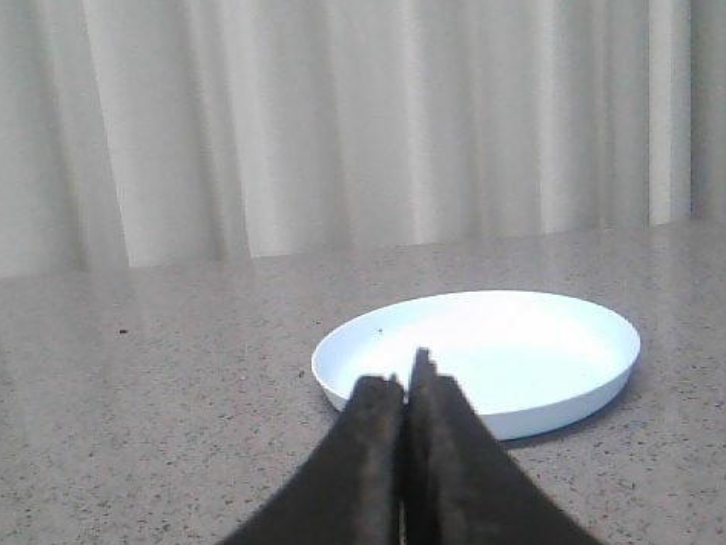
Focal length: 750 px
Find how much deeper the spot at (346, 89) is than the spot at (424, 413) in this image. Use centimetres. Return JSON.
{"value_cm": 62.4}
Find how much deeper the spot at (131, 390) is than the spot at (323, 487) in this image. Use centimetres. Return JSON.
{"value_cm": 38.8}
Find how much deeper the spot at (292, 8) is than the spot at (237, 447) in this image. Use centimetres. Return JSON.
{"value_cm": 32.7}
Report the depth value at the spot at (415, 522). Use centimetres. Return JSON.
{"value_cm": 10.0}
